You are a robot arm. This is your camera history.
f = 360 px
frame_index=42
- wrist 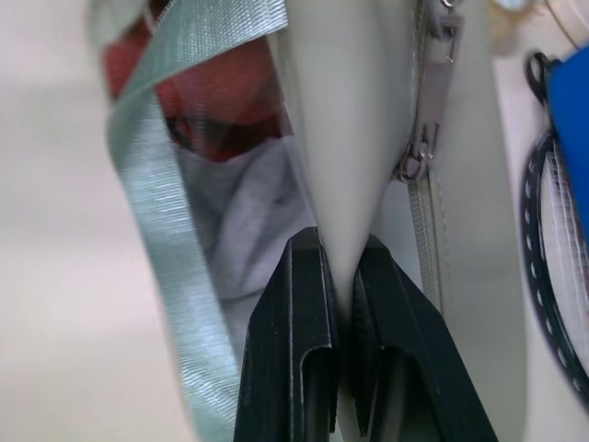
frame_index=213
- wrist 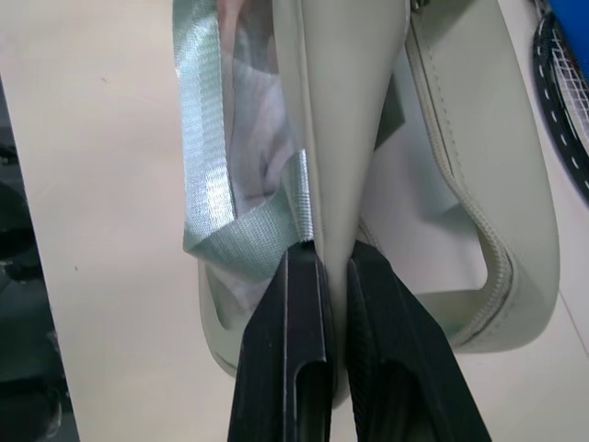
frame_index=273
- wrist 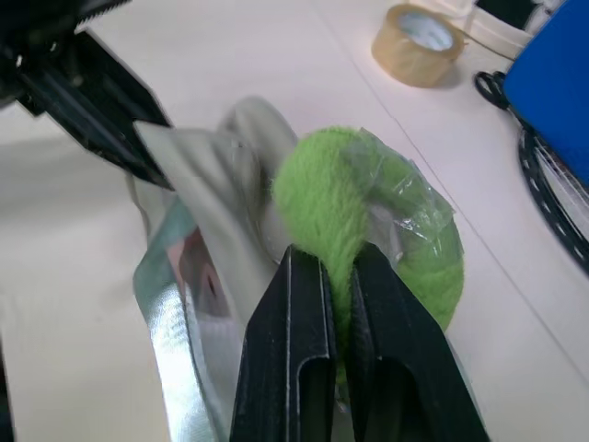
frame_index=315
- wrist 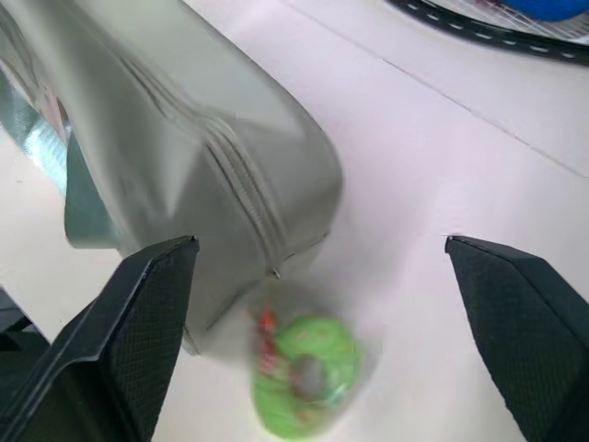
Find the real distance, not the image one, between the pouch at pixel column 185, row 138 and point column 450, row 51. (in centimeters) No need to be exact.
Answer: 35 centimeters
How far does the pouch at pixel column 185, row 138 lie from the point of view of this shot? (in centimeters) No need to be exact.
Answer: 13 centimeters
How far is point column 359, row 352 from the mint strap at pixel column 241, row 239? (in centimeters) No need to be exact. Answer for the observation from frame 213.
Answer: 6 centimeters
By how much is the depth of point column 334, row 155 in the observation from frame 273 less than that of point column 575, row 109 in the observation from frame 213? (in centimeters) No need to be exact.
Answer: 32 centimeters
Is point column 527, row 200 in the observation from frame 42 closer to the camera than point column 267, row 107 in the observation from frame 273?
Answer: no
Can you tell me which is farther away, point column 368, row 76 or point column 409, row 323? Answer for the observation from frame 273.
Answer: point column 368, row 76
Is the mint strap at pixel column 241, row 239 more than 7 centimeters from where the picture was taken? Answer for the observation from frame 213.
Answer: yes
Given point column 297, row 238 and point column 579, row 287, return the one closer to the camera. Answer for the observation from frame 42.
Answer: point column 297, row 238
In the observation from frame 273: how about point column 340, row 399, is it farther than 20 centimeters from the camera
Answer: no
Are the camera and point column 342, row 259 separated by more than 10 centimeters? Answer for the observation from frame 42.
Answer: no
